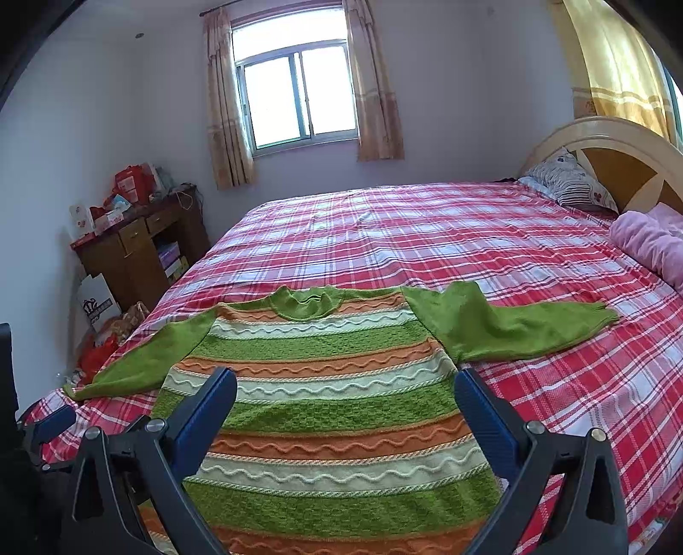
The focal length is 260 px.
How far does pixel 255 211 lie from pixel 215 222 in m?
1.190

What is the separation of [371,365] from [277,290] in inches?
9.80

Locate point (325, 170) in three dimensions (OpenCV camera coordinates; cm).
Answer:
(-14.5, -101.8, 201.7)

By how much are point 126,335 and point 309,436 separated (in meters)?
1.544

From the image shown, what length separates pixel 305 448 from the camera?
23.5cm

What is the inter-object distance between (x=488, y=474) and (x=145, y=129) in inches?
118.10

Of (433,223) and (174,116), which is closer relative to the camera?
(433,223)

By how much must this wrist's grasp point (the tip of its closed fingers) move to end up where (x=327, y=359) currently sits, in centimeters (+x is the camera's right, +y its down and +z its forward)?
(-2.2, 5.3, 21.7)

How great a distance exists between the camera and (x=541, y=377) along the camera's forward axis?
0.827ft

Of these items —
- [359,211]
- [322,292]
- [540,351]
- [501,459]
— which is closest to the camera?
[501,459]

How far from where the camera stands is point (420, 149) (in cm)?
187.1

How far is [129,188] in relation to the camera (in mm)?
1438

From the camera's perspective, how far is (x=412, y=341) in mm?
352

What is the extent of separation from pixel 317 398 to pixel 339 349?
88 mm

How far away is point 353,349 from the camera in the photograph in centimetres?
35.9

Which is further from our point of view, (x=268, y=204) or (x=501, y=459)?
(x=268, y=204)

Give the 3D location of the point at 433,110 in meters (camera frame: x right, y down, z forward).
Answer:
(0.742, -1.495, 1.674)

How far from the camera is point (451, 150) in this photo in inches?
72.55

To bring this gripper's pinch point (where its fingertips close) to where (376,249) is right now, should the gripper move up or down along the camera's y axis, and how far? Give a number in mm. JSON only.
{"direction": "up", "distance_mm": 141}

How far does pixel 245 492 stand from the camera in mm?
193

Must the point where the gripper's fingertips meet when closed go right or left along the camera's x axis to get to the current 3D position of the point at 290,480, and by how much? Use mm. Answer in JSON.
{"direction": "left", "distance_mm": 53}

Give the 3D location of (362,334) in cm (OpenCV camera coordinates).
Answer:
(2.8, 6.1, 38.3)

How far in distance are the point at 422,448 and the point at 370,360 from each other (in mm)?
140

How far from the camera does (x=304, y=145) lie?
1.911 metres

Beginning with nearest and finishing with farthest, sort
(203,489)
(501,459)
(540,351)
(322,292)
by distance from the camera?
1. (501,459)
2. (203,489)
3. (540,351)
4. (322,292)

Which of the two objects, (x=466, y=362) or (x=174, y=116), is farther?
(x=174, y=116)

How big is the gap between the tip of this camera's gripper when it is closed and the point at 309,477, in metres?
0.166
